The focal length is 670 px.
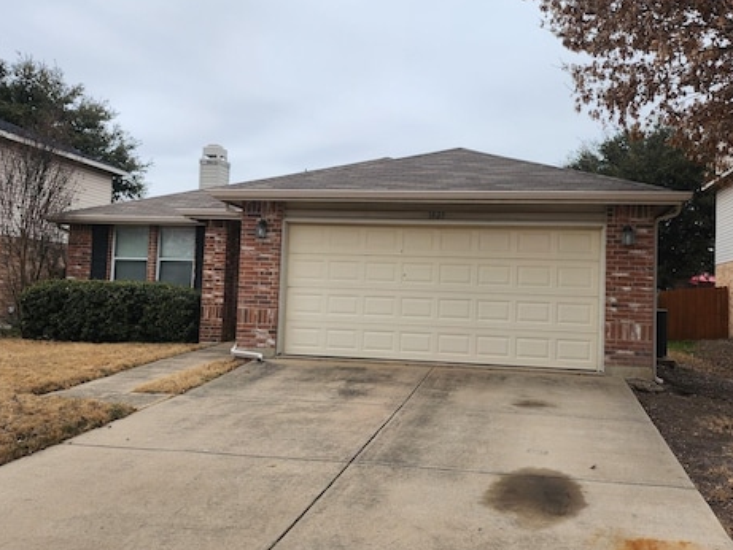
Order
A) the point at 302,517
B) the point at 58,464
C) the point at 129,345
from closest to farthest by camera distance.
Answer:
1. the point at 302,517
2. the point at 58,464
3. the point at 129,345

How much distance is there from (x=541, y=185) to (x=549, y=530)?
6.48 m

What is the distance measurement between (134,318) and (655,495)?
10787 mm

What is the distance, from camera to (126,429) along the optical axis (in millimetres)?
6602

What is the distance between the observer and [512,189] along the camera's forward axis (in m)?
9.55

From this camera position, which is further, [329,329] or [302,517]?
[329,329]

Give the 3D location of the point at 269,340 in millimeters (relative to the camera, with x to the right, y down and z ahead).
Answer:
(-1500, 1022, 10558)

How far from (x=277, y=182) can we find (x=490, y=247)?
148 inches

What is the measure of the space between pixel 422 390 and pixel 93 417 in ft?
12.1

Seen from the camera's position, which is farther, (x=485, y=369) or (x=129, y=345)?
(x=129, y=345)

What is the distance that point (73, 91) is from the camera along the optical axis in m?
30.8

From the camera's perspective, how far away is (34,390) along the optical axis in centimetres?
814

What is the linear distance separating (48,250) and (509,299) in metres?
12.7

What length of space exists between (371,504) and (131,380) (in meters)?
5.41

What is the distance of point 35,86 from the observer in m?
28.9

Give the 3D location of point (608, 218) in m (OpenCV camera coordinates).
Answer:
(3.49, -0.81, 9.43)

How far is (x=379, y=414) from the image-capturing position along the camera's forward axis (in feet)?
23.4

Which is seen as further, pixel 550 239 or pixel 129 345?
pixel 129 345

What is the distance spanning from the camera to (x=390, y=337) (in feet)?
33.7

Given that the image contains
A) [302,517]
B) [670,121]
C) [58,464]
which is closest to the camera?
[302,517]

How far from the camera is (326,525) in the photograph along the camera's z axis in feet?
14.0

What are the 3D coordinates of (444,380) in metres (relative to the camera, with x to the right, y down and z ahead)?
(1.04, 1.40, 8.85)

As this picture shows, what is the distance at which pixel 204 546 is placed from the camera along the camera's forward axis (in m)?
3.99
